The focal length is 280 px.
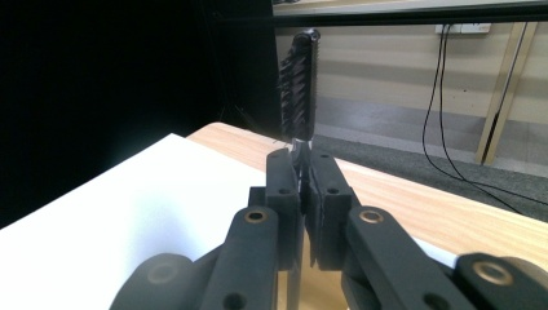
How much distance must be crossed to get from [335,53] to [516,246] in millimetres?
1288

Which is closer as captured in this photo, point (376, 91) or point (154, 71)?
point (154, 71)

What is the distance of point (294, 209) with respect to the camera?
0.078m

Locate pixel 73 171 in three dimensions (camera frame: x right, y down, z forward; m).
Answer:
(-0.824, 0.070, 1.146)

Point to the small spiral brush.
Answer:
[297, 84]

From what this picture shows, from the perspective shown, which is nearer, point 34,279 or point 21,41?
point 34,279

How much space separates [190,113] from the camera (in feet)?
4.880

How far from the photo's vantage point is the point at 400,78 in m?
1.278

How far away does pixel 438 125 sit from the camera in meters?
1.319

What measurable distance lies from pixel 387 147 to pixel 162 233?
4.721 ft

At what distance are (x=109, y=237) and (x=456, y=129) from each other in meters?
1.423

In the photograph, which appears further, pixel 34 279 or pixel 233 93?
pixel 233 93

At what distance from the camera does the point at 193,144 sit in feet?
1.668

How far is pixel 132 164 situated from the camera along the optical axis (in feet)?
1.598

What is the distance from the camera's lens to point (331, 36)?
1376 millimetres

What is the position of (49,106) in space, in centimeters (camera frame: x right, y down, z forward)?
(-82.4, -17.6, 102.6)

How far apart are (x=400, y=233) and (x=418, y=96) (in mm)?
1395

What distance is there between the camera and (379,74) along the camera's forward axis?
1.327 meters
